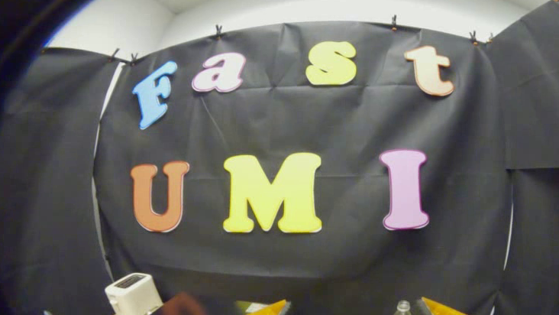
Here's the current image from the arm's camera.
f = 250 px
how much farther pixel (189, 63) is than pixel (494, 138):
0.40 meters.
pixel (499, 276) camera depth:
0.52 meters.
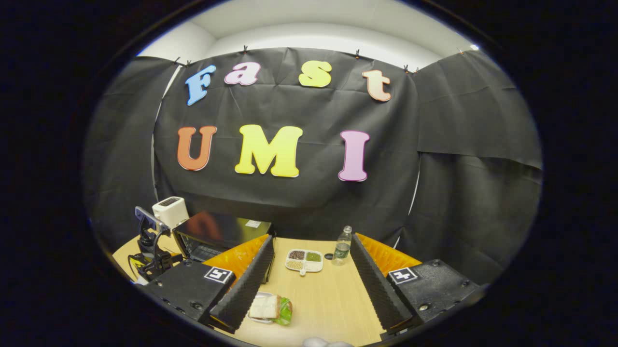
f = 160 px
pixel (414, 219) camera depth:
0.74 meters.
